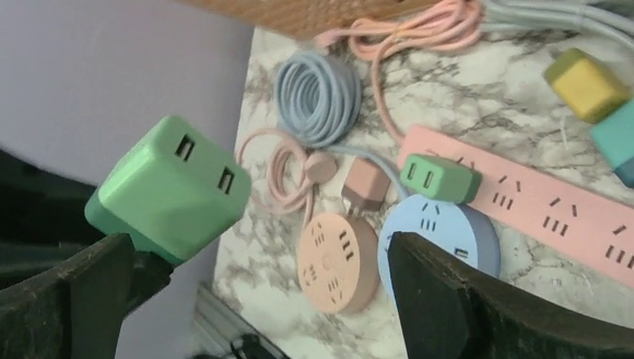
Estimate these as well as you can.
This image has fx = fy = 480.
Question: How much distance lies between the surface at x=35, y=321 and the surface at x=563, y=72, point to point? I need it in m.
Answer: 0.329m

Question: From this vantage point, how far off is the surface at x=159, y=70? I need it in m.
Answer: 0.746m

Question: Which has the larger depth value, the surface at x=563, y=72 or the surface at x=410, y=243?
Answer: The surface at x=563, y=72

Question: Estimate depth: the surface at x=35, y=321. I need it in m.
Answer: 0.084m

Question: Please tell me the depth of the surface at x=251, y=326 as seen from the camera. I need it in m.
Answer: 0.680m

